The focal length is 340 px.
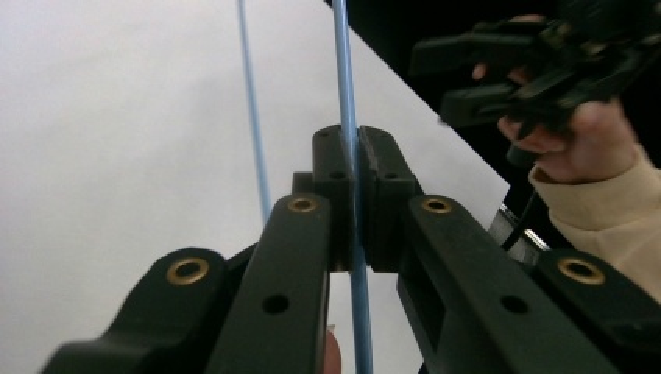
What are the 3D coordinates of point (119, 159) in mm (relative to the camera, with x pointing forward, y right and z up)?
(252, -159, 21)

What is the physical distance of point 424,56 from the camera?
281mm

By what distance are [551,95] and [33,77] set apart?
0.368 m

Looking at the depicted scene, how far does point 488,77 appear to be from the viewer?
272 mm

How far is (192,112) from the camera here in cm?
30.5

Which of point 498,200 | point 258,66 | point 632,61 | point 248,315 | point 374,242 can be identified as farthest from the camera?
point 498,200

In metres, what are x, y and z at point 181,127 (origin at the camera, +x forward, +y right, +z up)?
(0.292, -0.129, 0.052)

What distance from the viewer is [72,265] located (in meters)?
0.206

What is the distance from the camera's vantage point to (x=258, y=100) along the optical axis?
1.151 ft

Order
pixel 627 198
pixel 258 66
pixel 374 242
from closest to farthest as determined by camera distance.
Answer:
pixel 374 242 → pixel 627 198 → pixel 258 66

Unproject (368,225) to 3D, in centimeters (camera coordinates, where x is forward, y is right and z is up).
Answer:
(9.3, 1.0, -1.0)

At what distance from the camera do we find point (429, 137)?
46.2cm

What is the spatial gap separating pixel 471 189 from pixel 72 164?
42.3 centimetres

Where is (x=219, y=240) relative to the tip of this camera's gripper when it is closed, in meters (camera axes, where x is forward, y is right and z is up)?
(0.148, -0.089, -0.045)

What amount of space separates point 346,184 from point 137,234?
200mm

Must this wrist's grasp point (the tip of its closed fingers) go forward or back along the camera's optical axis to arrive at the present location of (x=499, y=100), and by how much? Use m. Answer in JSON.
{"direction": "forward", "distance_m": 0.103}

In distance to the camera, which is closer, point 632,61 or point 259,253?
point 259,253

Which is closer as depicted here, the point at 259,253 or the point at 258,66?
the point at 259,253

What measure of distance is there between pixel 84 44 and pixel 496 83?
1.144 feet

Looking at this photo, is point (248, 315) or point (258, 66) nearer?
point (248, 315)

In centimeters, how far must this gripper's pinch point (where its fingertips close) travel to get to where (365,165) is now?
1.0

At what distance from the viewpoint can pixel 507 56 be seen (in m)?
0.255

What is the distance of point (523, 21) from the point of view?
0.262 meters

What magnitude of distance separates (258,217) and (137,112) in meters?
0.132

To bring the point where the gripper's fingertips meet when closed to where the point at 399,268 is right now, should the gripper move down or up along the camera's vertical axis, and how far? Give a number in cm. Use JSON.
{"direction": "down", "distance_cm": 2.6}

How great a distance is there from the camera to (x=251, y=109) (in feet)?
1.116

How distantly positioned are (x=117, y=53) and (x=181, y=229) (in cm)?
17.8
